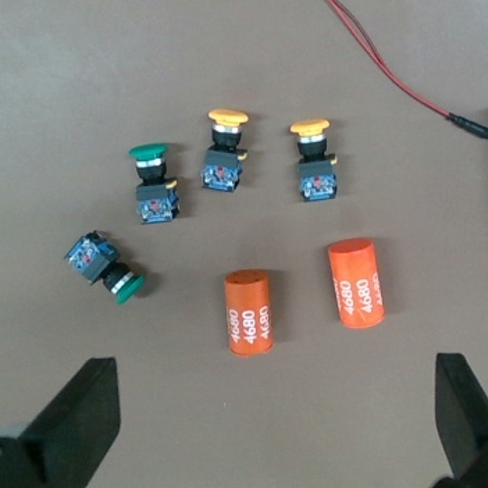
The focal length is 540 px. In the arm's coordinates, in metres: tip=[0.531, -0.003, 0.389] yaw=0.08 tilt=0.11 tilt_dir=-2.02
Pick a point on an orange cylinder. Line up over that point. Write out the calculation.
Orange cylinder: at (246, 287)
Going straight down, the gripper lands at: (325, 157)
Error right in the image ≈ -0.081 m
Error up in the image ≈ -0.128 m
Image right, in the arm's axes = (cos(yaw), sin(yaw)) = (cos(0.08), sin(0.08)) = (0.997, 0.080)
Image up, in the arm's axes = (-sin(yaw), cos(yaw)) = (-0.080, 0.997)
Move = error right × image right + error up × image up = -0.081 × (0.997, 0.080) + (-0.128) × (-0.080, 0.997) = (-0.071, -0.134) m
Target = tip + move = (0.531, -0.003) + (-0.071, -0.134) = (0.460, -0.137) m
Length of the move = √((-0.071)² + (-0.134)²) = 0.152 m
Lined up already (within 0.02 m)? 0.152 ≥ 0.02, so no
